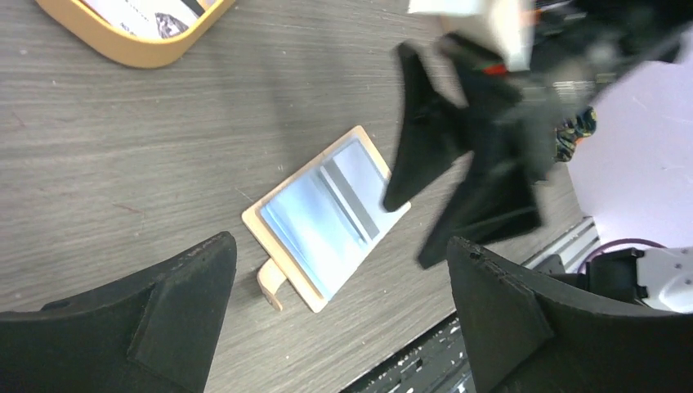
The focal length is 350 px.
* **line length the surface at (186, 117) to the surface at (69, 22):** 0.084 meters
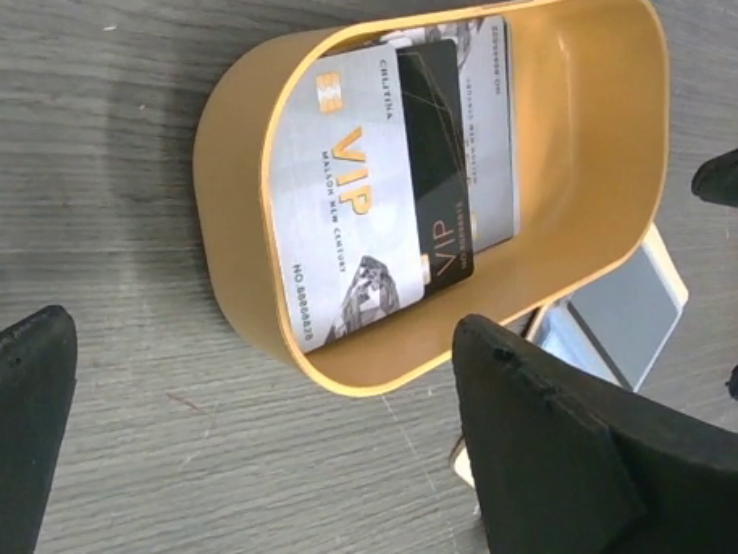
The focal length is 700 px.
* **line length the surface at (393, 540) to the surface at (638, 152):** 0.183 meters
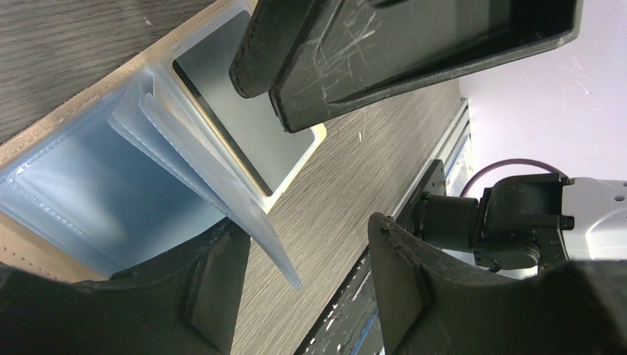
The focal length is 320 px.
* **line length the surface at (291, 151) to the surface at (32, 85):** 0.124 meters
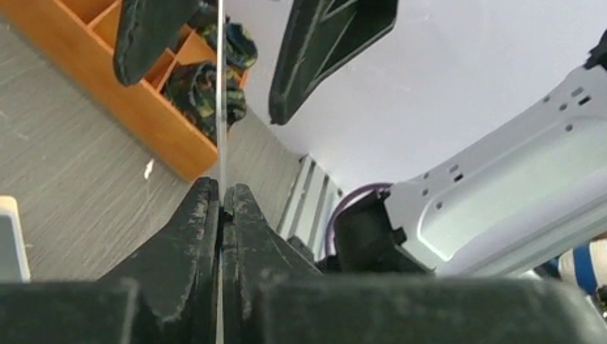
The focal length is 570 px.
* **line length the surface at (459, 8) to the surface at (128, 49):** 0.610 meters
